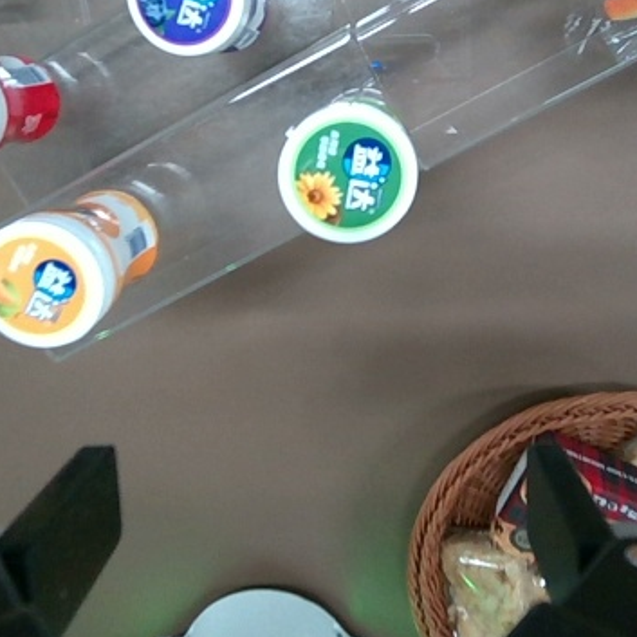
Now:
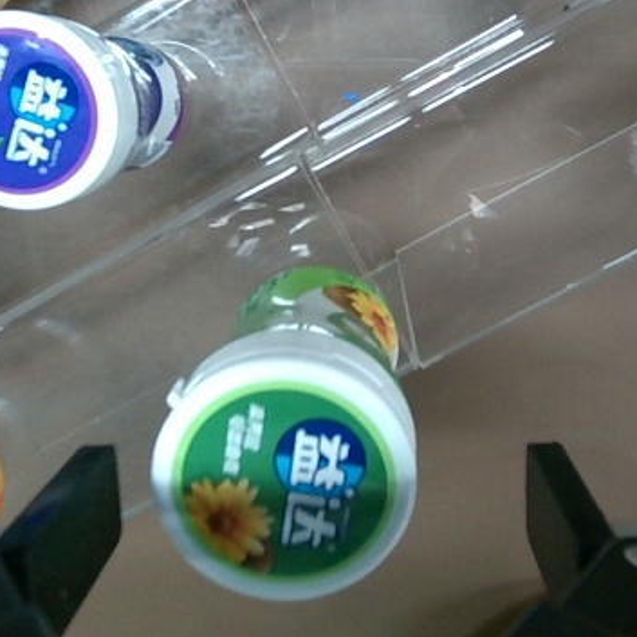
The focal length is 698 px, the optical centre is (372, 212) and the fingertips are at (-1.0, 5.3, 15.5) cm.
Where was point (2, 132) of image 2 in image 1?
[175, 7]
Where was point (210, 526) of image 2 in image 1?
[309, 198]
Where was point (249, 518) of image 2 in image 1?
[329, 194]
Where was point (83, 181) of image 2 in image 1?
[220, 40]
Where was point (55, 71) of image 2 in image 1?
out of view
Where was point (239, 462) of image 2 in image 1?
[325, 162]
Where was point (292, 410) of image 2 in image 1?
[353, 133]
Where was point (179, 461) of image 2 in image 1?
[294, 162]
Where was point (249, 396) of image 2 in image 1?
[331, 125]
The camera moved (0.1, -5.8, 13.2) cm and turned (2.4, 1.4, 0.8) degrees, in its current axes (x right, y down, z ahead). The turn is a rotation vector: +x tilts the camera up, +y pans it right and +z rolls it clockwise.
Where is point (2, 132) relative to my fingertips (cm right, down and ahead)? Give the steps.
In image 1: (175, 7)
Lens distortion: small
With the camera's turn undone = (175, 7) rotated by (-2.4, -1.4, -0.8) degrees = (156, 40)
Shift in x = 156 - 2 = 154 px
Pixels from centre = 156 - 372 = -216 px
Depth = (focal length × move right - pixels from centre × move ahead) / shift = (698 × 0.1 - (-216) × 13.2) / 154 = (69.8 - (-2851.2)) / 154 = 2921 / 154 = 19.0 cm
Right of the camera = (x - centre x) × depth / focal length = (2 - 372) × 19.0 / 698 = -10.1 cm
Down from the camera = (y - centre y) × depth / focal length = (132 - 212) × 19.0 / 698 = -2.2 cm
From the fingertips = (right, down, depth) - fingertips = (-10.1, -2.2, 19.0) - (-1.0, 5.3, 15.5) = (-9.1, -7.5, 3.5) cm
Between the fingers? no
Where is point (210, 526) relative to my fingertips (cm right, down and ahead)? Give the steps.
In image 1: (309, 198)
Lens distortion: small
With the camera's turn undone = (309, 198) rotated by (-2.4, -1.4, -0.8) degrees = (292, 228)
Shift in y = 228 - 526 = -298 px
Pixels from centre = 228 - 212 = 16 px
Depth = (focal length × move down - pixels from centre × move ahead) / shift = (698 × (-5.8) - 16 × 13.2) / (-298) = (-4048.4 - 211.2) / (-298) = -4259.6 / (-298) = 14.3 cm
Right of the camera = (x - centre x) × depth / focal length = (210 - 372) × 14.3 / 698 = -3.3 cm
Down from the camera = (y - centre y) × depth / focal length = (526 - 212) × 14.3 / 698 = 6.4 cm
From the fingertips = (right, down, depth) - fingertips = (-3.3, 6.4, 14.3) - (-1.0, 5.3, 15.5) = (-2.3, 1.1, -1.2) cm
Between the fingers? maybe
